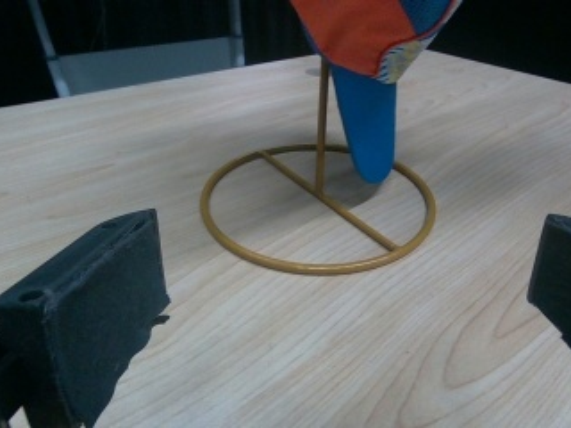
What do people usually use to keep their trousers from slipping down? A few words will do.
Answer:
A belt or braces
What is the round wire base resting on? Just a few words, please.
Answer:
On a light wood-grain tabletop
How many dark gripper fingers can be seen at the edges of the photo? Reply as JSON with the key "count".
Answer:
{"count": 2}
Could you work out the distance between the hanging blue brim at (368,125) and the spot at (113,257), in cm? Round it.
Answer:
18
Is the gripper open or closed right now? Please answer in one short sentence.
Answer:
The gripper is open.
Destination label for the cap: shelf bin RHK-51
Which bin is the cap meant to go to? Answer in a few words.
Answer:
Bin RHK-51
